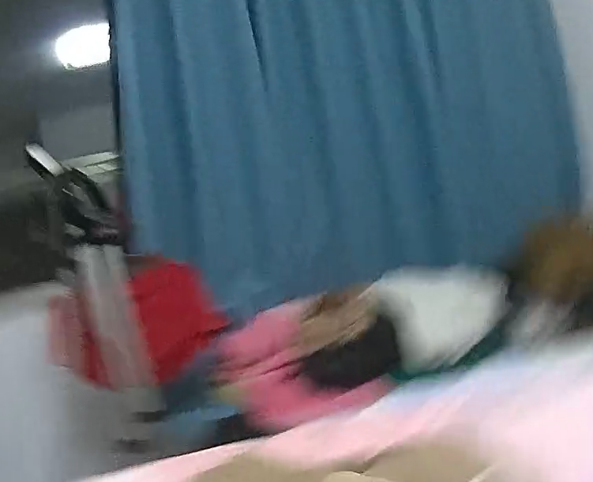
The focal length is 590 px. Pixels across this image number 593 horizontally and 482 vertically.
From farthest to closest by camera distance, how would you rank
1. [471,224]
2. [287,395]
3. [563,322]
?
[471,224] → [563,322] → [287,395]

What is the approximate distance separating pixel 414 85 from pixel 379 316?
88.4 cm

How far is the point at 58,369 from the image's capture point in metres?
1.507

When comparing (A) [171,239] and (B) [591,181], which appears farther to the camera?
(B) [591,181]

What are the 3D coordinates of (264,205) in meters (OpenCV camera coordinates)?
(-0.091, -0.103, 1.675)

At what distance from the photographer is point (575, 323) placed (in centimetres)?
148.4

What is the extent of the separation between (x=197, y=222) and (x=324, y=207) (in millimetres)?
392

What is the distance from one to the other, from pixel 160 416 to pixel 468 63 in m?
1.502

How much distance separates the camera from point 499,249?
1.927 meters

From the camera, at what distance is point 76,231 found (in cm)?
104.3

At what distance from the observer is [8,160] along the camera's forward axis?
5.421 feet

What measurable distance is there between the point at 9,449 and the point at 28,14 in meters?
1.339

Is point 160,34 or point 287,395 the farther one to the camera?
point 160,34

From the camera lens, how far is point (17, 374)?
58.03 inches

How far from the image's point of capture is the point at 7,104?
1660 millimetres

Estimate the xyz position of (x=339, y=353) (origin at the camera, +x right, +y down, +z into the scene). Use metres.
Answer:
(0.095, 0.249, 1.295)

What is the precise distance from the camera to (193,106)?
160.4cm

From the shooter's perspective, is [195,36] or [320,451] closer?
[320,451]

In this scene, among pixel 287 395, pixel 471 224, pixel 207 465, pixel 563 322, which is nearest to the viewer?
pixel 207 465

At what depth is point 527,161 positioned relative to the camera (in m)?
1.995

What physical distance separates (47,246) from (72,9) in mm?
774

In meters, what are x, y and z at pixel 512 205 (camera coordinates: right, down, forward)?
(0.742, -0.142, 1.959)

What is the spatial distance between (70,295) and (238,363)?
0.439m
